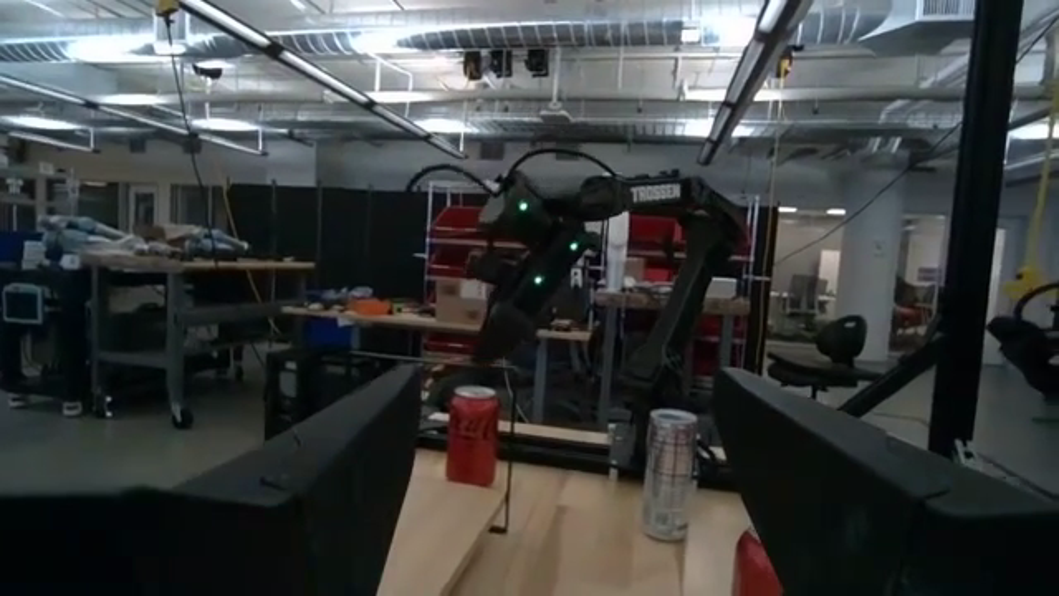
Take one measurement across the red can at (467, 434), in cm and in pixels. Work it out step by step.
Physical size ≈ 6.0 cm
Edge pixels: (449, 434), (497, 436)
Size in the image = √((497 - 449)² + (436 - 434)²) = 48 px
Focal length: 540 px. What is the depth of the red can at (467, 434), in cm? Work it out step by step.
Depth = focal length × physical size / size in the image = 540 × 6.0 / 48 = 67.5 cm
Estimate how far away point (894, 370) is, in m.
0.686
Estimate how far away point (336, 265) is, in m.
4.458
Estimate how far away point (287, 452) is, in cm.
6.5
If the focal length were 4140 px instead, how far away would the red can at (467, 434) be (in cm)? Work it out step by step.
Depth = focal length × physical size / size in the image = 4140 × 6.0 / 48 = 517.5 cm
